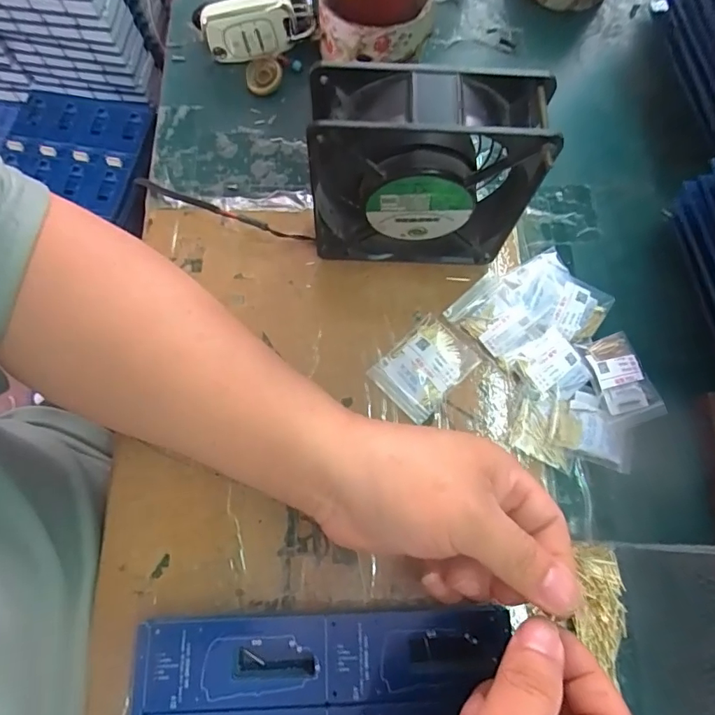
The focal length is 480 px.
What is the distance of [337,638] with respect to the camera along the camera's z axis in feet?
0.805

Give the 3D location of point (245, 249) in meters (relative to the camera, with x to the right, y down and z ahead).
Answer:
(-0.078, -0.075, 0.331)

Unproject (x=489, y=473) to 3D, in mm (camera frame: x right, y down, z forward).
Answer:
(60, 53, 217)

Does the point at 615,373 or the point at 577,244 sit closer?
the point at 615,373

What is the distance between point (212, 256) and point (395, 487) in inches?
8.44

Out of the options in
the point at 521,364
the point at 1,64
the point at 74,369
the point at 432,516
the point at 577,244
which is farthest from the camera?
the point at 1,64

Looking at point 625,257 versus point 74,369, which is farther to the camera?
point 625,257

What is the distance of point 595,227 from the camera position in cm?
34.3

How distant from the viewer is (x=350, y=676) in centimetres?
24.1

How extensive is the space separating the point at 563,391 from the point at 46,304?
292mm

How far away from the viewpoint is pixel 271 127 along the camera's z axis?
14.06 inches

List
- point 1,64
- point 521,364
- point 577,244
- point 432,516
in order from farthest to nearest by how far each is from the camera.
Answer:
1. point 1,64
2. point 577,244
3. point 521,364
4. point 432,516

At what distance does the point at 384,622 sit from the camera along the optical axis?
251 millimetres

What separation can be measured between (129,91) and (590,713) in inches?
33.23

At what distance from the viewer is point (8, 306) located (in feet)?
0.771

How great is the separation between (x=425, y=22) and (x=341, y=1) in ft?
0.196

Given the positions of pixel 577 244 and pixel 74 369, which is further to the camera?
pixel 577 244

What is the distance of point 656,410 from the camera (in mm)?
305

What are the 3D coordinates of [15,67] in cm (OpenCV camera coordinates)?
(-47.3, -40.2, 66.0)

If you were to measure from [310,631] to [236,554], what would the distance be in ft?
0.196

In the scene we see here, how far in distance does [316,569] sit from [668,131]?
15.91 inches

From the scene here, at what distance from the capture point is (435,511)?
0.649 feet

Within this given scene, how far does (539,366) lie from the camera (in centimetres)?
30.0
